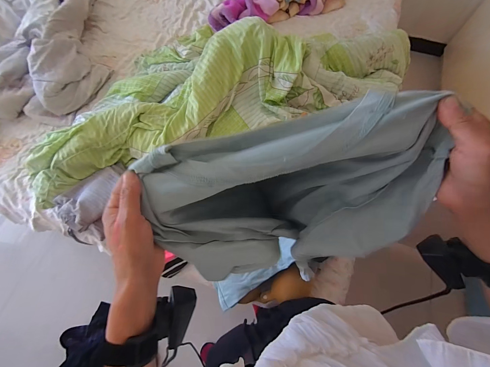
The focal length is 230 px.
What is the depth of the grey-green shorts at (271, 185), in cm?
28.2
